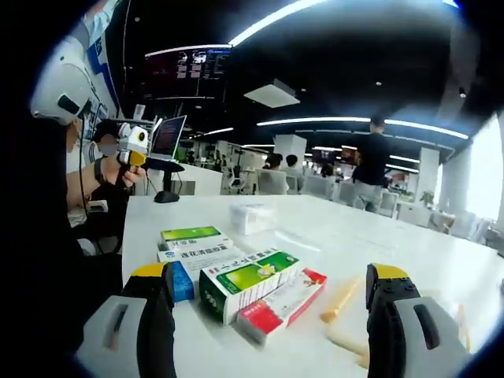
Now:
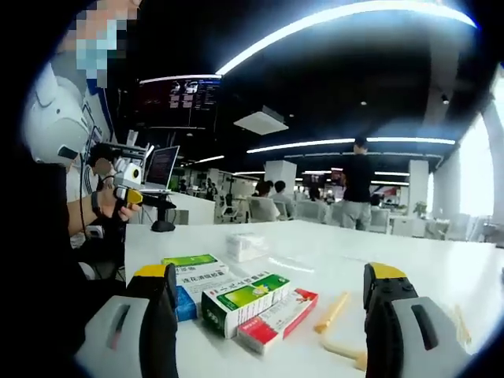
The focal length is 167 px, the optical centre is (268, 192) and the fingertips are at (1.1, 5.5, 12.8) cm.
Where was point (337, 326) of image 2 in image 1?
[346, 315]
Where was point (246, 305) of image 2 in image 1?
[249, 288]
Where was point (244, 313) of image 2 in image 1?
[246, 296]
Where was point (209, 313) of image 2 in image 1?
[207, 294]
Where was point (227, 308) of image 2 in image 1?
[228, 291]
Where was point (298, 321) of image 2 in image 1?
[304, 307]
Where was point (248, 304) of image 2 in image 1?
[251, 286]
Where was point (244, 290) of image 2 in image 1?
[248, 270]
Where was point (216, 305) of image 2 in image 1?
[216, 287]
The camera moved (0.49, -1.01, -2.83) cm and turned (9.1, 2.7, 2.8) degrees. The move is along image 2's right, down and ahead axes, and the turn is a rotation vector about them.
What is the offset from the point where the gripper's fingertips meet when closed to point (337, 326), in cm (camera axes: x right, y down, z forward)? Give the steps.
In image 1: (346, 315)
Lens distortion: too large to triangulate
Estimated depth: about 15.8 cm
Right of the camera: about 9.3 cm
Down from the camera: about 18.3 cm
Offset = (right, down, depth) - fingertips = (9.3, 18.3, 15.8) - (1.1, 5.5, 12.8) = (8.2, 12.8, 3.0) cm
Between the fingers? no
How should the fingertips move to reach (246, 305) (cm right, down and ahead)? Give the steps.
In image 1: (249, 288)
Lens distortion: too large to triangulate
Estimated depth: about 15.4 cm
Right of the camera: about -2.5 cm
Down from the camera: about 12.7 cm
Offset = (right, down, depth) - fingertips = (-2.5, 12.7, 15.4) - (1.1, 5.5, 12.8) = (-3.6, 7.2, 2.6) cm
Between the fingers? no
